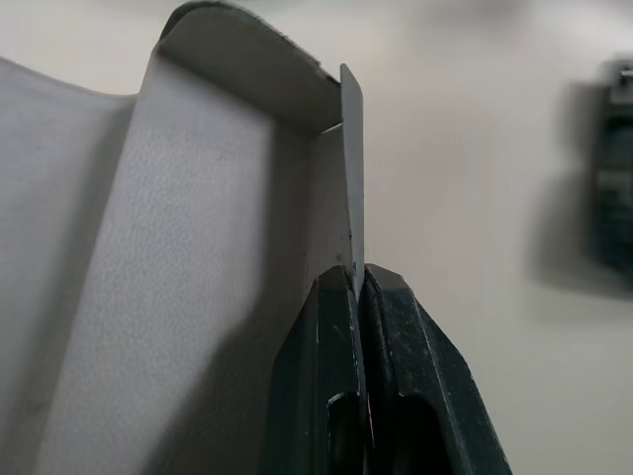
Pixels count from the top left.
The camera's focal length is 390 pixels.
Q1. If you measured straight from pixel (25,189) to the case at (197,247) with a ruler, what would you get?
[A] 10 centimetres
[B] 5 centimetres
[C] 20 centimetres
A1. [B] 5 centimetres

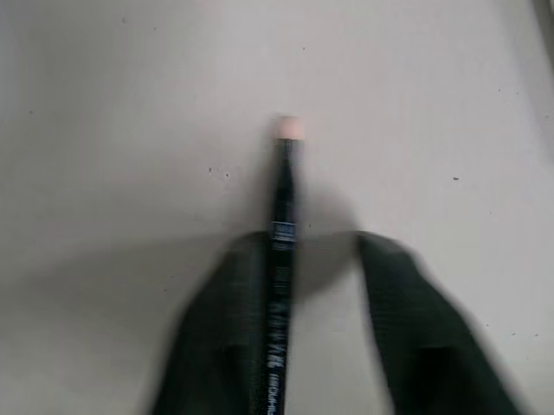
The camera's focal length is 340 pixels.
Q2. If you measured straight from the pen at (279,286) to pixel (185,84) with a ruler, what would you get?
[A] 3 centimetres
[B] 1 centimetre
[C] 6 centimetres
[D] 13 centimetres
A2. [C] 6 centimetres

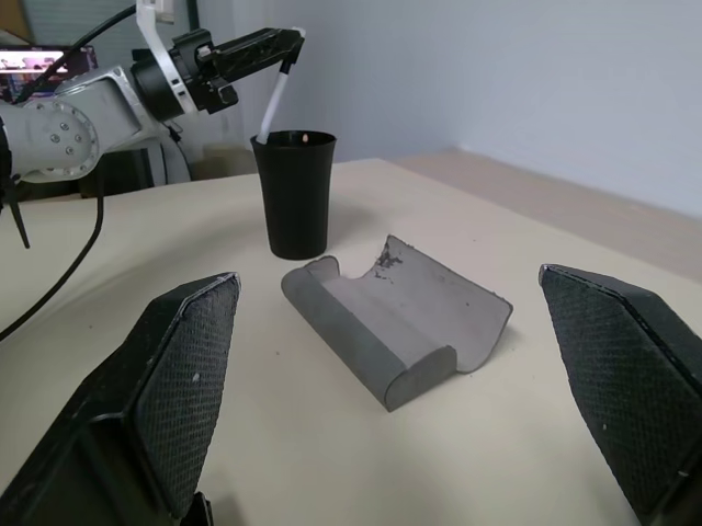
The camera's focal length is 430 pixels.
Q3. If you measured straight from pixel (622,295) to pixel (429,446) with a ruler, what would you get?
[A] 20 centimetres
[B] 42 centimetres
[C] 29 centimetres
A3. [A] 20 centimetres

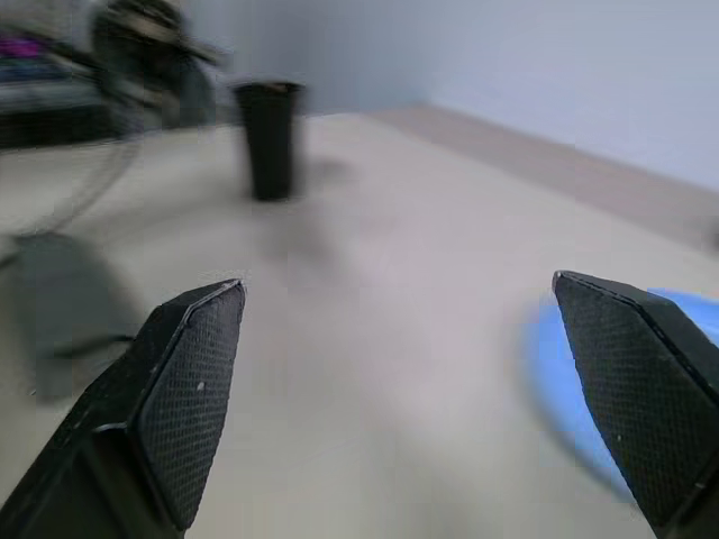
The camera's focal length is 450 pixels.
Q4. If you measured straight from pixel (124,409) to pixel (203,393) with a ruler, what would you get?
[A] 11 centimetres
[B] 2 centimetres
[C] 3 centimetres
[D] 6 centimetres
A4. [B] 2 centimetres

